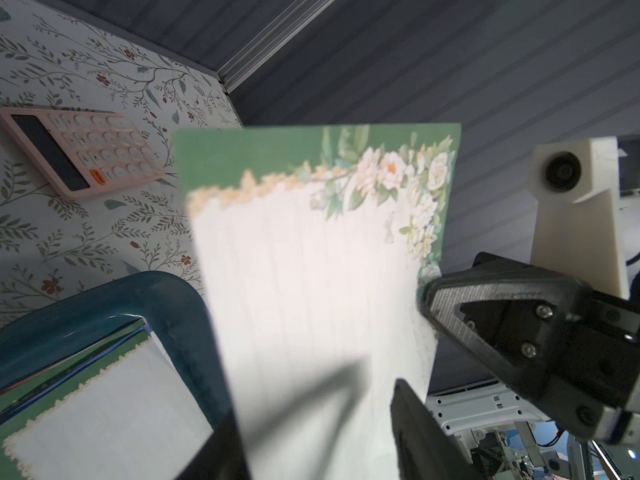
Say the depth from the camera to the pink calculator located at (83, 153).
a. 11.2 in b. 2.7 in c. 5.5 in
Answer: a
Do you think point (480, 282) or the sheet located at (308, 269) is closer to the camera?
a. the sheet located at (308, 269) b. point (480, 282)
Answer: a
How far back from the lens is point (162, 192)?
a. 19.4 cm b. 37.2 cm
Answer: b
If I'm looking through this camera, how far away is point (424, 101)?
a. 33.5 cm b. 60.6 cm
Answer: b
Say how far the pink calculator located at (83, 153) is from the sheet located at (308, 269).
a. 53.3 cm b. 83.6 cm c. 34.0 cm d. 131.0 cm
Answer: c
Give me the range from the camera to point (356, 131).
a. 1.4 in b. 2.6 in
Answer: b
